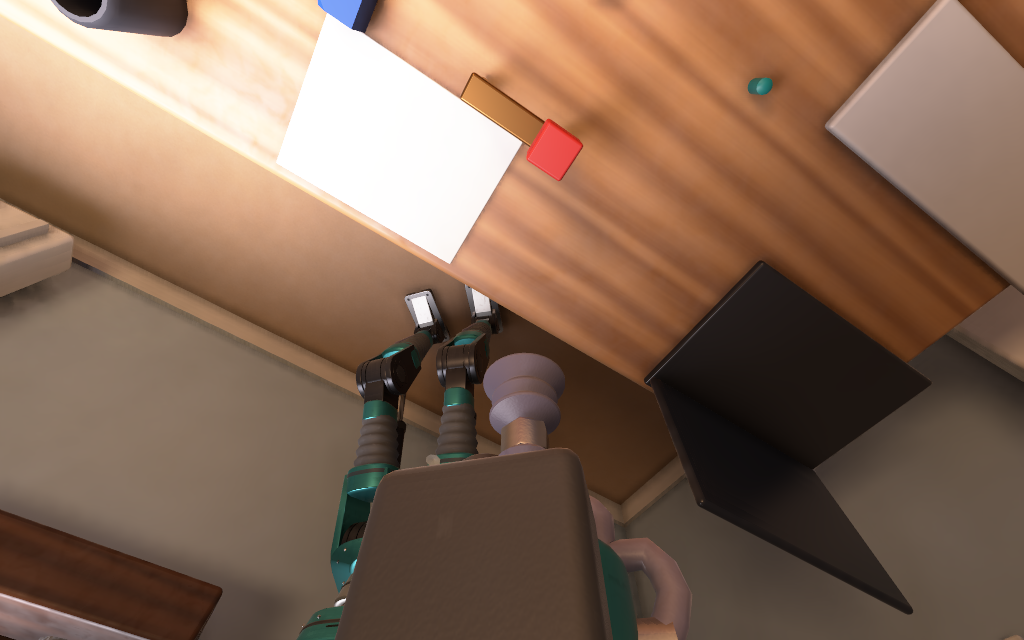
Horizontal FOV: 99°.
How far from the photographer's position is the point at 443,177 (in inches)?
20.85

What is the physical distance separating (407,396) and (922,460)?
1486 mm

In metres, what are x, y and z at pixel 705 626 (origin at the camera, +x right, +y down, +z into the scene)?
(0.569, 0.901, 1.294)

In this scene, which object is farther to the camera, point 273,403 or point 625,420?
point 625,420

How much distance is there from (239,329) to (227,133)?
1134 millimetres

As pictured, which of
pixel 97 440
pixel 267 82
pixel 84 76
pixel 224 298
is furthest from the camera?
pixel 224 298

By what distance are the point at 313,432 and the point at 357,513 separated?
0.538 m

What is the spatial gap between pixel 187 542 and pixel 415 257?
897 millimetres

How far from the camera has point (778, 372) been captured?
63.0 cm

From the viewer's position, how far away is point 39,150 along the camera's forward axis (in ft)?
4.168

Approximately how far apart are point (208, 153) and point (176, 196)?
0.186m

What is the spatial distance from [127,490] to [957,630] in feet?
5.684

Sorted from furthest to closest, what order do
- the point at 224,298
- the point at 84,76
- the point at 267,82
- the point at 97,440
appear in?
the point at 224,298 > the point at 84,76 > the point at 97,440 > the point at 267,82

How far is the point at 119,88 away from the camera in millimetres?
1182

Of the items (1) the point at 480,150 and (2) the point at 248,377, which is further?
(2) the point at 248,377

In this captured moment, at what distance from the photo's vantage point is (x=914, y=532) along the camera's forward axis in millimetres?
979

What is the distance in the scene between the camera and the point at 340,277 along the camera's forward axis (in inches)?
55.93

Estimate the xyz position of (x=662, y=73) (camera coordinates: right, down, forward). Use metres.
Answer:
(0.161, -0.264, 0.471)

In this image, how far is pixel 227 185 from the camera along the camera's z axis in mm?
1294

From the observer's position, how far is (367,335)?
1.522 metres

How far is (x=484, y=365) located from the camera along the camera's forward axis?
1087 mm

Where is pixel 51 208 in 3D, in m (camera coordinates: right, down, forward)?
(-1.416, -0.343, 1.353)

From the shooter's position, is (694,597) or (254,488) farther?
(694,597)
